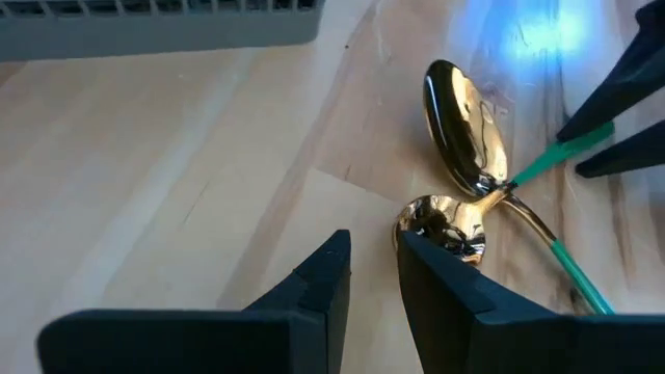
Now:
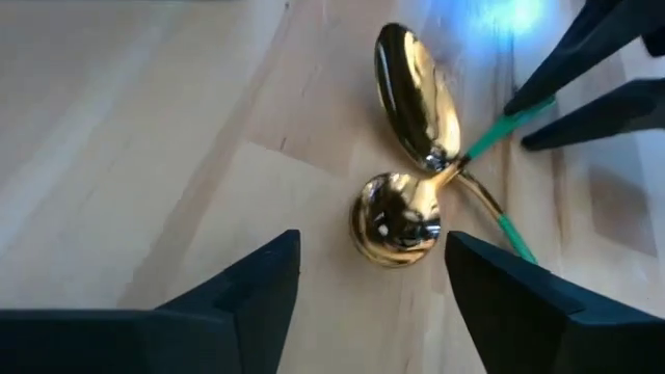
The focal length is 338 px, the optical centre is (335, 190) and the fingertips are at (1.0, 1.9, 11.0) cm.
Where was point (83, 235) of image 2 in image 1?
[187, 243]
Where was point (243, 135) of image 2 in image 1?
[313, 165]
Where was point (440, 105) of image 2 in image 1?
[487, 137]
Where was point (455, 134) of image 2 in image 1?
[503, 163]
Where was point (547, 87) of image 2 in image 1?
[600, 116]
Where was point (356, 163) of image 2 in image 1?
[413, 190]
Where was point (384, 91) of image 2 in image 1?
[434, 124]
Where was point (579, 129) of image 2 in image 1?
[636, 156]
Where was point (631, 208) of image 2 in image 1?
out of view
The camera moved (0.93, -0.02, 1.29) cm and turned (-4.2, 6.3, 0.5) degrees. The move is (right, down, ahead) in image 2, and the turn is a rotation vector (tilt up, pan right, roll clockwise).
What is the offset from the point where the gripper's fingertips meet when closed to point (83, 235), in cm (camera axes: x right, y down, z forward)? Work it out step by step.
In image 1: (187, 243)
Lens distortion: small
Without the rotation = (187, 243) rotated by (4.2, -6.3, -0.5) degrees = (142, 222)
Parallax in x = 142 - 83 = 59 px
Pixels from centre = 142 - 335 = -193 px
Depth = (focal length · move right - pixels from centre · move ahead) / parallax = (338 · 0.93 - (-193) · 1.29) / 59 = (314.34 - (-248.97)) / 59 = 563.31 / 59 = 9.5 cm
Right of the camera = (x - centre x) · depth / focal length = (83 - 335) · 9.5 / 338 = -7.1 cm
Down from the camera = (y - centre y) · depth / focal length = (235 - 190) · 9.5 / 338 = 1.3 cm
From the fingertips = (right, down, depth) - fingertips = (-7.1, 1.3, 9.5) - (1.0, 1.9, 11.0) = (-8.1, -0.6, -1.5) cm
Between the fingers? no
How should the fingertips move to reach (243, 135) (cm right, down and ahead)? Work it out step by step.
In image 1: (313, 165)
Lens distortion: small
Without the rotation = (313, 165) rotated by (4.2, -6.3, -0.5) degrees = (275, 140)
Parallax in x = 275 - 243 = 32 px
Pixels from centre = 275 - 335 = -60 px
Depth = (focal length · move right - pixels from centre · move ahead) / parallax = (338 · 0.93 - (-60) · 1.29) / 32 = (314.34 - (-77.4)) / 32 = 391.74 / 32 = 12.2 cm
Right of the camera = (x - centre x) · depth / focal length = (243 - 335) · 12.2 / 338 = -3.3 cm
Down from the camera = (y - centre y) · depth / focal length = (135 - 190) · 12.2 / 338 = -2.0 cm
From the fingertips = (right, down, depth) - fingertips = (-3.3, -2.0, 12.2) - (1.0, 1.9, 11.0) = (-4.3, -3.9, 1.2) cm
Between the fingers? no
